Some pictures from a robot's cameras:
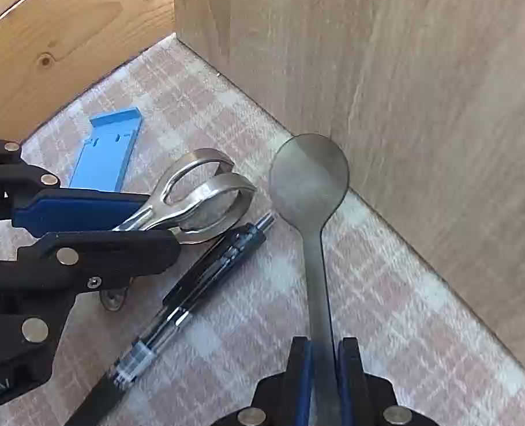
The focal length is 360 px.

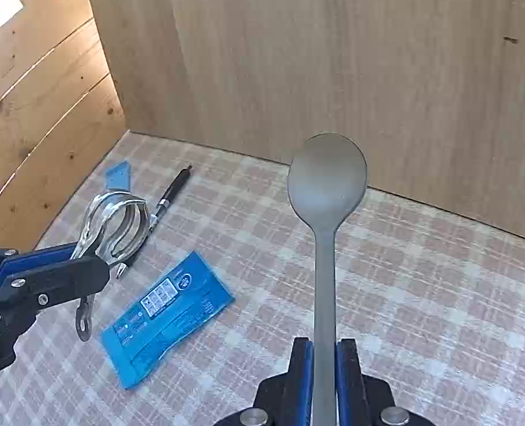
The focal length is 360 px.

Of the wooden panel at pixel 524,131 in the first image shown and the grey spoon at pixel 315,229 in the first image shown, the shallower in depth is the wooden panel.
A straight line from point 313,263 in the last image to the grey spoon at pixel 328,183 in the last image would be 13.5 centimetres long.
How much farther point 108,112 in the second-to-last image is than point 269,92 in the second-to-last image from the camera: 3.8 centimetres.
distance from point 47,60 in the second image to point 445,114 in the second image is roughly 45.8 centimetres
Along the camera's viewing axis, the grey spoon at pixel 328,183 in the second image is 13.5 centimetres out.
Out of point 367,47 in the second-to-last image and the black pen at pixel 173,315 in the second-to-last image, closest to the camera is point 367,47 in the second-to-last image.
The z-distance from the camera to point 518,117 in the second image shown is 17.6 centimetres.
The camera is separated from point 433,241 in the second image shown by 24.0 centimetres.
